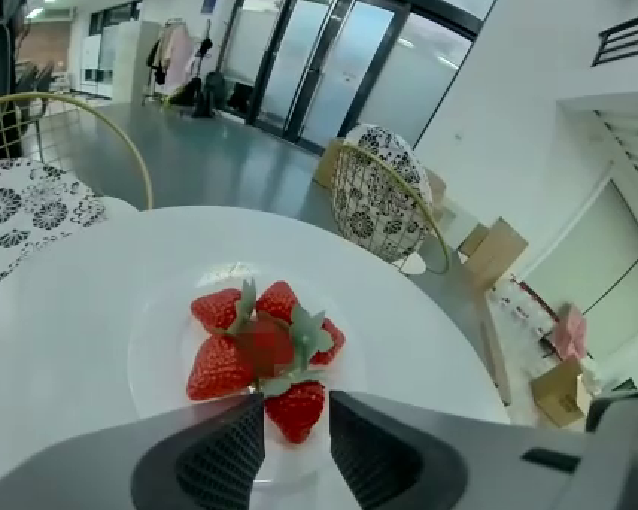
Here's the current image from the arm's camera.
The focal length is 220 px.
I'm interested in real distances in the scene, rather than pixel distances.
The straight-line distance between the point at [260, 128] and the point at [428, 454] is 14 feet.
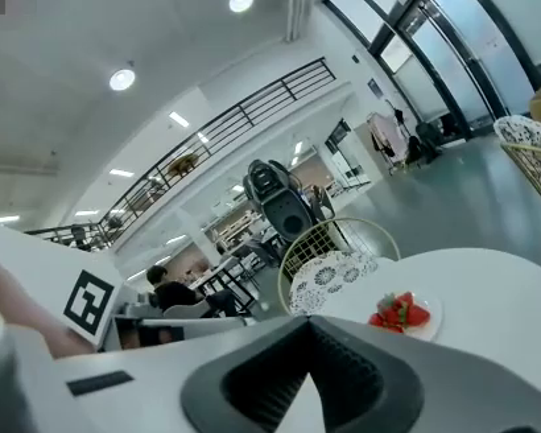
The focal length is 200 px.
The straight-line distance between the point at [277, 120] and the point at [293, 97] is 3 feet.
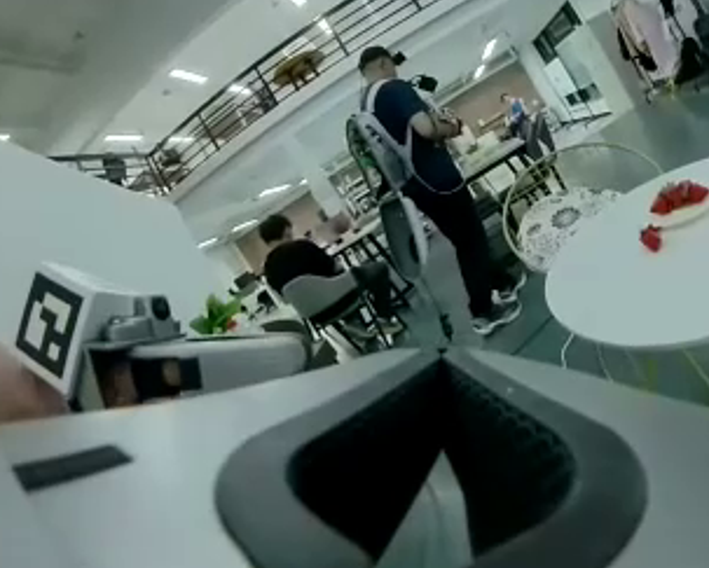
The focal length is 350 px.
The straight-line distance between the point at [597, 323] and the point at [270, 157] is 18 feet.
